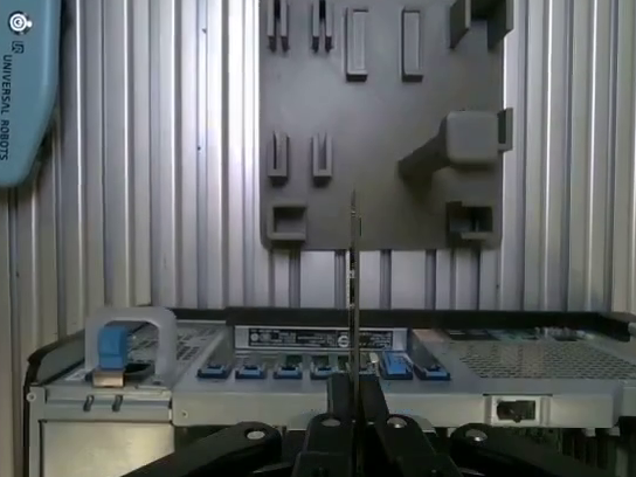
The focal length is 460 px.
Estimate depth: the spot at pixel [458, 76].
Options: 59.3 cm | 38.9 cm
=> 38.9 cm
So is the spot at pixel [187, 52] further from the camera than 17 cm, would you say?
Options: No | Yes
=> Yes
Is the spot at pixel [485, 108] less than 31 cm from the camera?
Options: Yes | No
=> No
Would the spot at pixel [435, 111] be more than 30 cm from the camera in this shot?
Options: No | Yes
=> Yes
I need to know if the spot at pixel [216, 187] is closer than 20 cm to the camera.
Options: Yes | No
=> No
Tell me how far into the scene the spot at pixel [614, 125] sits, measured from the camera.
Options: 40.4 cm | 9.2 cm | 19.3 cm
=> 40.4 cm
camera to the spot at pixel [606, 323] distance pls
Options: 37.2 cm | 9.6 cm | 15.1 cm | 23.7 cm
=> 37.2 cm
